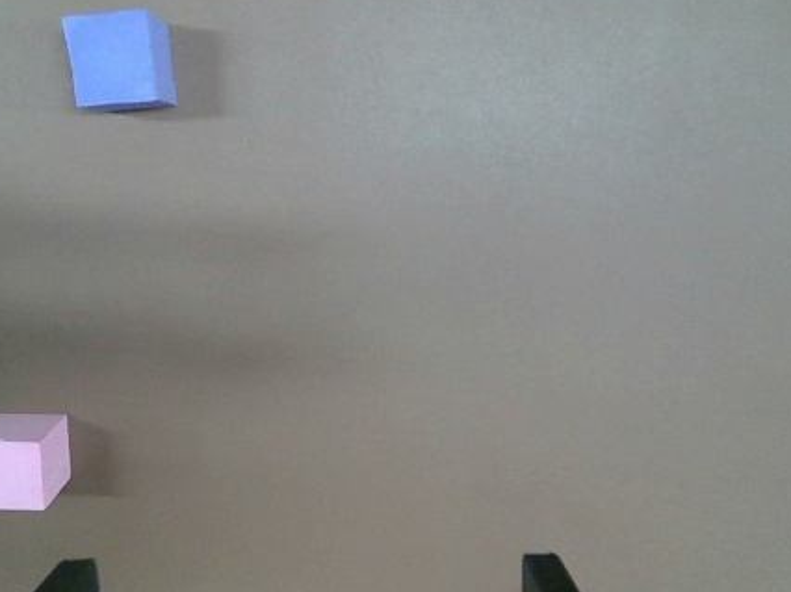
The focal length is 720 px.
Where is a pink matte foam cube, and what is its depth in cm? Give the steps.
Location: (15, 457)
Edge pixels: (16, 414), (16, 509)
Apparent span = 509 − 414 = 95 px
True span ≈ 7.9 cm
Distance = focal length × true span / apparent span = 720 × 7.9 / 95 = 59.9 cm
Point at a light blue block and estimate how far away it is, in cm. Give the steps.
Location: (119, 51)
Edge pixels: (114, 11), (124, 111)
Apparent span = √((124 − 114)² + (111 − 11)²) = 100 px
True span ≈ 6.7 cm
Distance = focal length × true span / apparent span = 720 × 6.7 / 100 = 48.2 cm
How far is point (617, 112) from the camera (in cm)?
56.0
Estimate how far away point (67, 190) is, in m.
0.578
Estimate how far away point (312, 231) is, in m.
0.583
